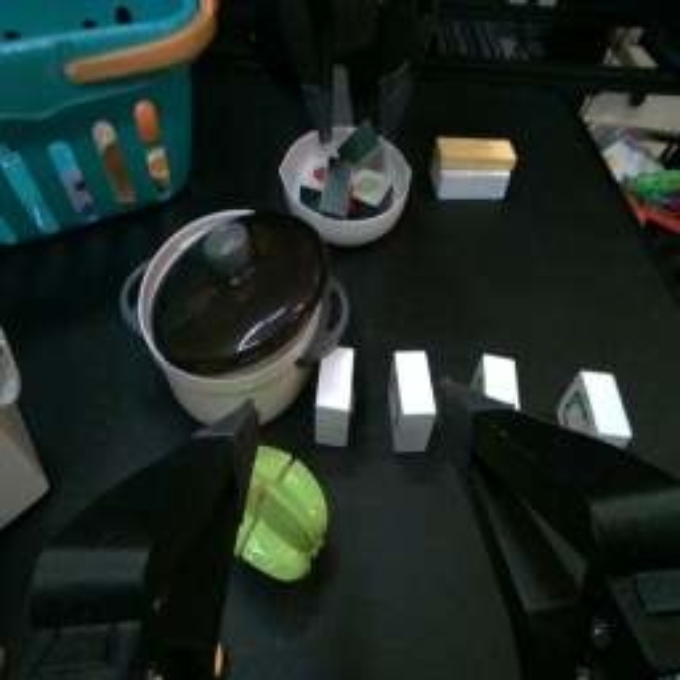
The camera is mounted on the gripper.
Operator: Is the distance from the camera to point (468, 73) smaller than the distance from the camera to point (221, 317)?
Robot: No.
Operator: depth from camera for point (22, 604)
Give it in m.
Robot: 0.222
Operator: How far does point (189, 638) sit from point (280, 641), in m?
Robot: 0.137
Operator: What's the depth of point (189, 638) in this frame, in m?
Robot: 0.099
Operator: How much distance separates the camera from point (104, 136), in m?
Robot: 0.315
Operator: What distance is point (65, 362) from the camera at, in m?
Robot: 0.297
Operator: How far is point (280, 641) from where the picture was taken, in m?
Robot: 0.219
